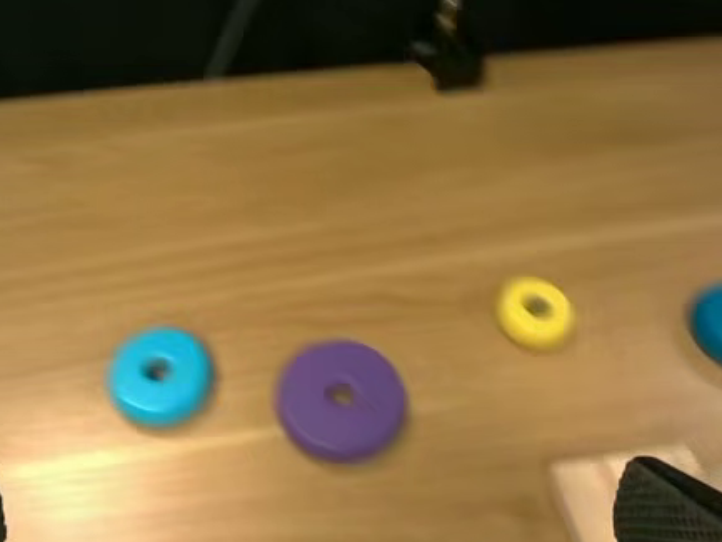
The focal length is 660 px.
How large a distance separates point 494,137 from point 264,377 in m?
0.302

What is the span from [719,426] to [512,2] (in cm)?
51.9

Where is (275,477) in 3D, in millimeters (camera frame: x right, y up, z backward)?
(-49, -118, -369)

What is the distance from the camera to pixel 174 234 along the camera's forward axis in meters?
0.475

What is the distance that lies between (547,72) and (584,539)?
0.445 m

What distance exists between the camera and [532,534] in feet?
1.195

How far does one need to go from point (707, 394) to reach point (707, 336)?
3.8 cm

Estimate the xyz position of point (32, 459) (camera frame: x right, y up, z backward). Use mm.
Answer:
(-190, -109, -360)

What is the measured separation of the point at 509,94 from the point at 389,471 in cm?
38.4

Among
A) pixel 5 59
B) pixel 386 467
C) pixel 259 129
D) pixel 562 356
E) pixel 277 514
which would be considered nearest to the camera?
pixel 277 514

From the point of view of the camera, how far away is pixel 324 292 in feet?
1.492

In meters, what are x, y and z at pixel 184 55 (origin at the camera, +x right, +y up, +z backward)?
(-0.181, 0.220, -0.653)

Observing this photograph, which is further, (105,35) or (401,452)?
(105,35)

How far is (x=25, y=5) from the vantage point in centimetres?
57.2

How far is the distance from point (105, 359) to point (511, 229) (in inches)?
12.10

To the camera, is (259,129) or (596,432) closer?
(596,432)

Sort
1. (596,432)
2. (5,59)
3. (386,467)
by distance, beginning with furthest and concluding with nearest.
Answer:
(5,59), (596,432), (386,467)

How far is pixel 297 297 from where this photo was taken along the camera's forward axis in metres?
0.449

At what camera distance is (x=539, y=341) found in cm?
43.0

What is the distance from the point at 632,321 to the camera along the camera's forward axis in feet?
1.520

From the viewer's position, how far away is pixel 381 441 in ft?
1.221

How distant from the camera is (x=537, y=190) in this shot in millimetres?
537
